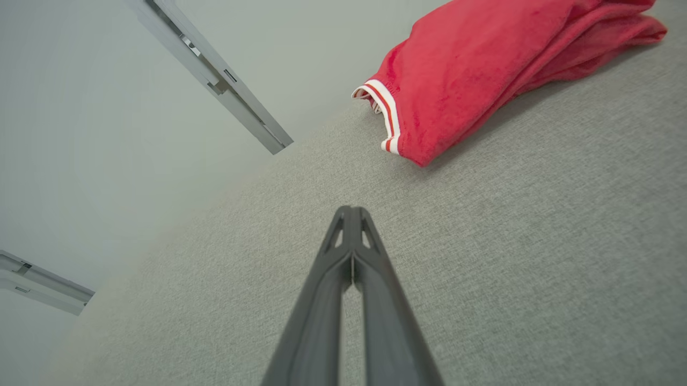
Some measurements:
From this vantage point, how far off is the spot at pixel [541, 275], in centimeters? Digits only. -> 13.3
Okay, the garment near [482, 69] versus the spot at pixel [300, 69]: which one's closer to the camera? -> garment near [482, 69]
What's the z-distance of the spot at pixel [310, 217] from the camera, in centimeters? Digits only. -> 25.7
Distance from camera: which is greater, the spot at pixel [489, 257] or the spot at pixel [433, 72]? -> spot at pixel [433, 72]
Which one is closer up, the spot at pixel [115, 337] or the spot at pixel [439, 169]? -> spot at pixel [439, 169]
Could you tell me how far apart the spot at pixel [439, 169] and the garment near [482, 69] really are, in centimeters? Digits only. -> 7.7
how far the spot at pixel [433, 72] from the spot at pixel [115, 337]
Measure in centimeters. Digits only. -> 48.7
What's the as-the-crow-flies distance from the spot at pixel [541, 275] to the spot at pixel [489, 257], in centimeters? Digits only. -> 2.6
